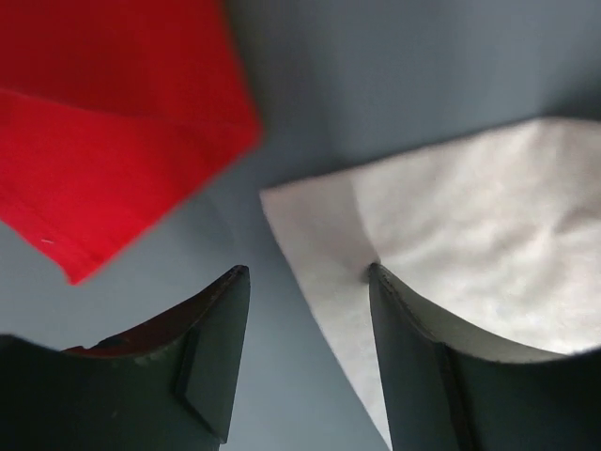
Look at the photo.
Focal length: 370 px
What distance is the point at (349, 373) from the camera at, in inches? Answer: 7.5 inches
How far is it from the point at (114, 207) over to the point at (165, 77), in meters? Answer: 0.095 meters
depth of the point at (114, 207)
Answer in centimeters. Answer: 15.2 centimeters
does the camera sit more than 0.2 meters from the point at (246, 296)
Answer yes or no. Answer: no
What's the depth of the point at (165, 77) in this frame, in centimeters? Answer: 7.5 centimeters
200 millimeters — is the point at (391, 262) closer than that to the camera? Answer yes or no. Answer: yes
